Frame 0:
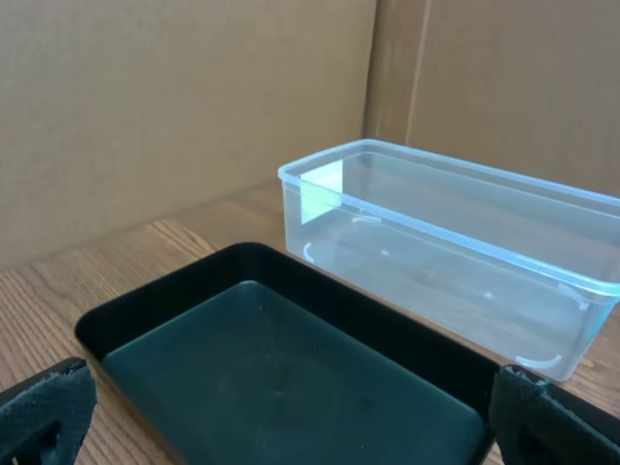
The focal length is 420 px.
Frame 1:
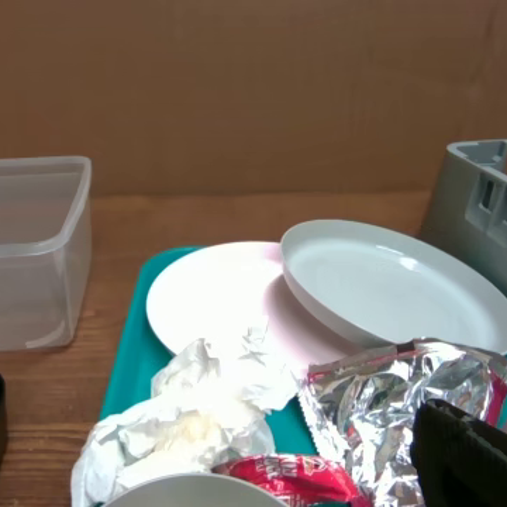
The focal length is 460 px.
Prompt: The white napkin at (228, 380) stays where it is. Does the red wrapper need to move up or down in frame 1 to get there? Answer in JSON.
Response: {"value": "up"}

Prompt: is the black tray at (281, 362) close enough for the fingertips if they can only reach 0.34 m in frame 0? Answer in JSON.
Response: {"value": true}

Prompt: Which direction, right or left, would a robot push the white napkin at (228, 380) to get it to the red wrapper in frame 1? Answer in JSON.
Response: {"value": "right"}

